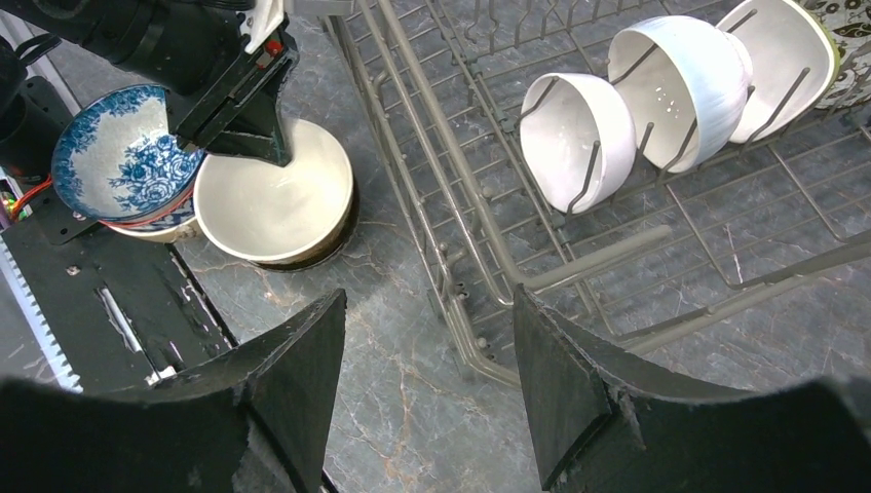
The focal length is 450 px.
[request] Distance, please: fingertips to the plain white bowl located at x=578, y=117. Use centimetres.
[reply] About 26.3 centimetres straight-line.
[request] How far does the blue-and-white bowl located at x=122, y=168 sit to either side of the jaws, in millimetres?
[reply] 260 millimetres left, roughly.
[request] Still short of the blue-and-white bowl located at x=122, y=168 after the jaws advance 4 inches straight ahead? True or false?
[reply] True
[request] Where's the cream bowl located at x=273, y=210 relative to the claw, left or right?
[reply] Left, as far as I can tell.
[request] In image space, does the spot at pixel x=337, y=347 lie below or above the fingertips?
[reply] The spot at pixel x=337, y=347 appears below the fingertips in the picture.
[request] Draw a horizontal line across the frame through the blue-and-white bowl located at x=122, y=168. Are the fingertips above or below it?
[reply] In the frame, the fingertips are below the blue-and-white bowl located at x=122, y=168.
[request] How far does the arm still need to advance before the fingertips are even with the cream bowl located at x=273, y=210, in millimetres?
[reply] Something like 175 millimetres.
